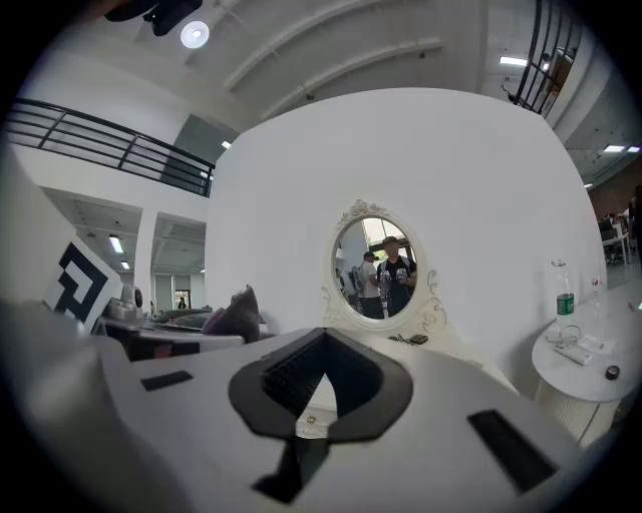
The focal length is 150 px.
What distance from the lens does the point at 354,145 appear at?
0.891 metres

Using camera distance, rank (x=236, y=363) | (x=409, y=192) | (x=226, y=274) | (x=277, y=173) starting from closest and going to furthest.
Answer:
(x=236, y=363)
(x=409, y=192)
(x=277, y=173)
(x=226, y=274)

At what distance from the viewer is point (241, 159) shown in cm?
167.7

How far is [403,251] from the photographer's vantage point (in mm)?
716

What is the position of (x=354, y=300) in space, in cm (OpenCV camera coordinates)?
(16.8, 25.3, 80.9)

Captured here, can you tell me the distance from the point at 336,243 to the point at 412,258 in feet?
1.383

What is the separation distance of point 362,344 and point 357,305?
0.768 meters

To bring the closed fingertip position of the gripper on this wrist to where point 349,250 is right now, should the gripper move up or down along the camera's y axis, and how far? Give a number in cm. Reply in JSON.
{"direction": "up", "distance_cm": 7.2}

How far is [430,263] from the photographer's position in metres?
0.627

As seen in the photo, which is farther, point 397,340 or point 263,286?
point 263,286

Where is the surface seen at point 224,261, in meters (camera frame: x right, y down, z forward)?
(-1.107, 0.075, 1.505)

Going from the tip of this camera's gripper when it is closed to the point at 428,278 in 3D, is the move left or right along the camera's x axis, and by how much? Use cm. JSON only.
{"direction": "right", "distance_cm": 49.5}

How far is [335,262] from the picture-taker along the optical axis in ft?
2.911

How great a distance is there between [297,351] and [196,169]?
365.7cm

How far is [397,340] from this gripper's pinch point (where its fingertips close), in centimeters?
75.2

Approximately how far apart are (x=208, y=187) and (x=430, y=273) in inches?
126.29

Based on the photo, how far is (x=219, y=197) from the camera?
71.35 inches

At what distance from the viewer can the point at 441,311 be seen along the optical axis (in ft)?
1.886

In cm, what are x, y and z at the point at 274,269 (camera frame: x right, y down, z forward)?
(-37.0, 11.0, 109.3)

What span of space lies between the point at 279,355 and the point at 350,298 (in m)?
0.794

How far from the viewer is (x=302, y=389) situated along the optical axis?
7.5 cm

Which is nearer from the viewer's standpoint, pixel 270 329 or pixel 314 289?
pixel 314 289

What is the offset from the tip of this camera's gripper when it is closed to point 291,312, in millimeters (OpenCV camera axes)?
(-214, 338, 868)

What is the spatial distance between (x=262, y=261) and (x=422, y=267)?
109.9 centimetres

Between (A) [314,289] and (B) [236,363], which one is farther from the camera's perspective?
(A) [314,289]

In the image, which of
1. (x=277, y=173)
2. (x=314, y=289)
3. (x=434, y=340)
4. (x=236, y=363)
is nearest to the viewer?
(x=236, y=363)

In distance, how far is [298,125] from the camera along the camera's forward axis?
3.994ft
